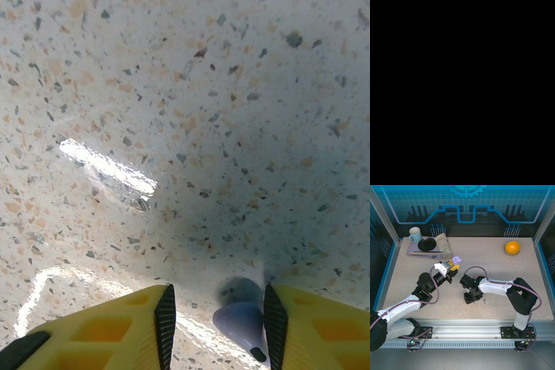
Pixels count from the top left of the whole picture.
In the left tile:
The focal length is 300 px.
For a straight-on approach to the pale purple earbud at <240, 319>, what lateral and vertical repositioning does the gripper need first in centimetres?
Right: 0.7 centimeters, down: 0.4 centimeters.

